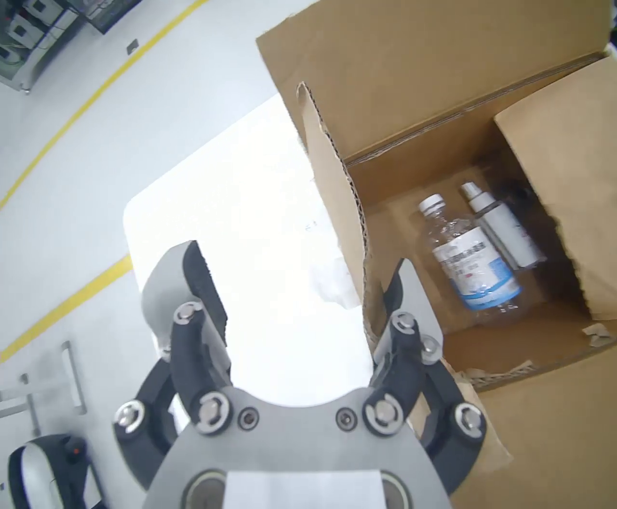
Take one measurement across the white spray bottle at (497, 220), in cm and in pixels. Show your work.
Physical size: about 13.7 cm
Edges: (469, 182), (532, 267)
Size in the image = sqrt((532 - 469)^2 + (267 - 182)^2) = 106 px
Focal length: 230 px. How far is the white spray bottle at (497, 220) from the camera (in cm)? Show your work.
Depth = focal length * physical size / size in the image = 230 * 13.7 / 106 = 29.7 cm
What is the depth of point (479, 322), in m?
0.30
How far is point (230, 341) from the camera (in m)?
0.43
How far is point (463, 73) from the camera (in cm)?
18.8
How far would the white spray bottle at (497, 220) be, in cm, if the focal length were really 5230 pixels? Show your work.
Depth = focal length * physical size / size in the image = 5230 * 13.7 / 106 = 676.0 cm
